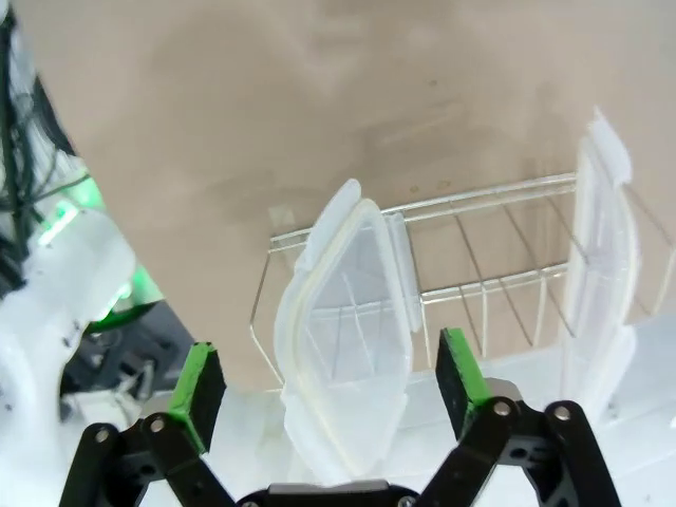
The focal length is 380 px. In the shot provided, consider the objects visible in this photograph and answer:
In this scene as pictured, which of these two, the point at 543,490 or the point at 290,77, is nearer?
the point at 543,490

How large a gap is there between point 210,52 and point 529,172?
0.256m

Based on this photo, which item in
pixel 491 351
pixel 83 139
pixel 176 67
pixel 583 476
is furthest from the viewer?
pixel 491 351

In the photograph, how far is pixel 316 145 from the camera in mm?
275

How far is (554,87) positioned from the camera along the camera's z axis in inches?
8.92

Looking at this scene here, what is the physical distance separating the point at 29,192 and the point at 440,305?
0.640m

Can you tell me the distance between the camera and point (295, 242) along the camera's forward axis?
327mm

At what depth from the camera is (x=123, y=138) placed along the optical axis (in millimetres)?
282

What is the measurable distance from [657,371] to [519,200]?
154.4cm

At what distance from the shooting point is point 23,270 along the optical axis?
15.10 inches

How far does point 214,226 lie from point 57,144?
344mm

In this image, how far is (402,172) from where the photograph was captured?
28.1cm

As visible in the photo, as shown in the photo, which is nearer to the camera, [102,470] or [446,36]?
[102,470]

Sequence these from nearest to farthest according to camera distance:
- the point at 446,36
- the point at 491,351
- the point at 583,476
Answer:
the point at 583,476, the point at 446,36, the point at 491,351

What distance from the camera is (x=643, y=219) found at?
0.272 meters

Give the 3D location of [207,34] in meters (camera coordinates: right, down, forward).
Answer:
(-0.097, -0.163, 0.231)

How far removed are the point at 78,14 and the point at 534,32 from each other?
0.356 meters

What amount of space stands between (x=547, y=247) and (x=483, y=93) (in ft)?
0.486

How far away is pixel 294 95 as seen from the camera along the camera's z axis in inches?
10.04

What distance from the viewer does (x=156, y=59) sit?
0.242 meters

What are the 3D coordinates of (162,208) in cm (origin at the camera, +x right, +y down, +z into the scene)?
(-16.4, -4.7, 32.0)

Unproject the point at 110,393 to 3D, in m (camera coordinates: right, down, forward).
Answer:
(-1.136, 0.649, 1.561)

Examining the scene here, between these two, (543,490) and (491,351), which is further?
(491,351)
